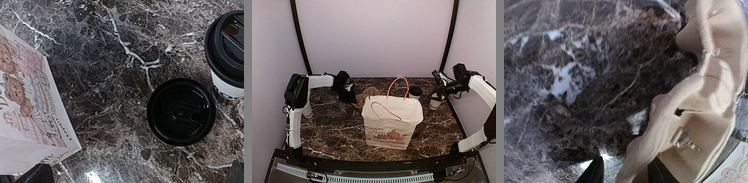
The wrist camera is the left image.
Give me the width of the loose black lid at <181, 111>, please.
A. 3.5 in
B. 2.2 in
A
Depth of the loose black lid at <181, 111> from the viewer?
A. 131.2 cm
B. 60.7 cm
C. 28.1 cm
C
